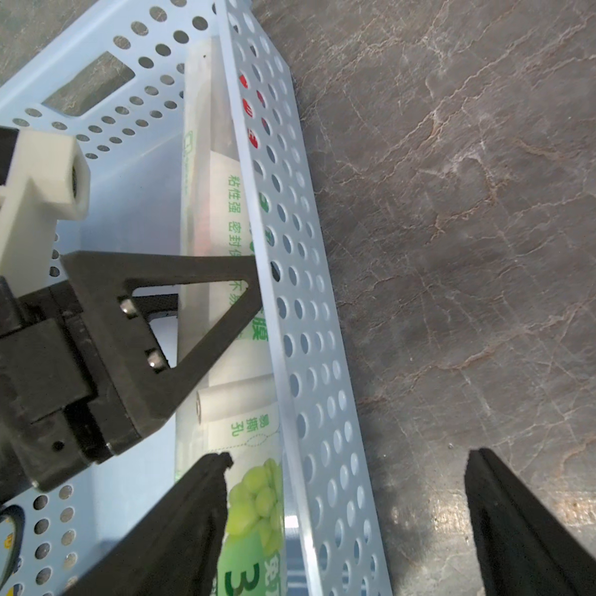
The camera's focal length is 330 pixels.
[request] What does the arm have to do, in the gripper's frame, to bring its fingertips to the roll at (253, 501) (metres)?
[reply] The fingertips need to go 0.040 metres to the left, 0.053 metres down and 0.028 metres forward.
